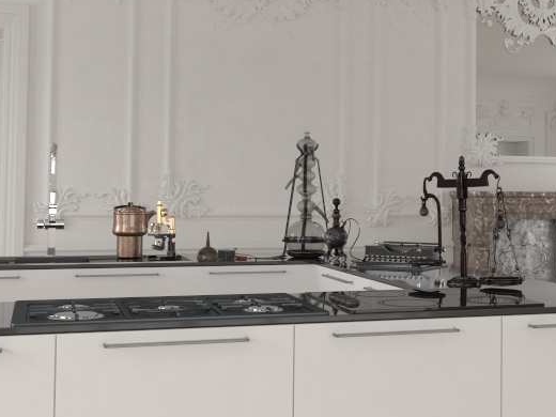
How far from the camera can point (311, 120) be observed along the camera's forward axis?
777 cm

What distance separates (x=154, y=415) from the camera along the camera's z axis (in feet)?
8.33

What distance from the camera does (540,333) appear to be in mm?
2801

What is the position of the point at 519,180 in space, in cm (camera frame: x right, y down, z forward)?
(214, -25, 823)

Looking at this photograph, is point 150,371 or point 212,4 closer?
point 150,371

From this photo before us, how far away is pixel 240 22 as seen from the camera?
761 cm

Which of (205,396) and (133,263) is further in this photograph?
(133,263)

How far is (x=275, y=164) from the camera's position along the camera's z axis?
7.71 meters

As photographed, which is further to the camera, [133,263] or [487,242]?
[487,242]

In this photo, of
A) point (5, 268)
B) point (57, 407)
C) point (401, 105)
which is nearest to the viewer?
point (57, 407)

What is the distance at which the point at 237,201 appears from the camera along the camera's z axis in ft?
25.1

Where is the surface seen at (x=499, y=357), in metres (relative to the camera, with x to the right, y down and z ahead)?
(0.66, 0.44, 2.77)

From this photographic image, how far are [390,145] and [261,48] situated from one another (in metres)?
1.36

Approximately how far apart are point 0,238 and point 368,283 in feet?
13.3

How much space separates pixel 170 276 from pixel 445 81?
4201 millimetres

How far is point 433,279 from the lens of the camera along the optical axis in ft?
12.2

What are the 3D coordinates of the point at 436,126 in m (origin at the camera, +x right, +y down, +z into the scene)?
(1.36, -0.70, 8.03)

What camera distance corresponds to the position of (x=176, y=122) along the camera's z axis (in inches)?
296

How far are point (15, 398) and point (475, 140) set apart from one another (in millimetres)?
6194

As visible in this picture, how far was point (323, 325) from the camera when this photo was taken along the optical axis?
8.67ft

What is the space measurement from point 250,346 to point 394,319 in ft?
1.40

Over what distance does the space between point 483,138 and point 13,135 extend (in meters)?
3.85

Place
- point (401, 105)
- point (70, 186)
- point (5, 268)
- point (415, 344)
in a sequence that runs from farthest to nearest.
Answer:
point (401, 105) > point (70, 186) > point (5, 268) > point (415, 344)
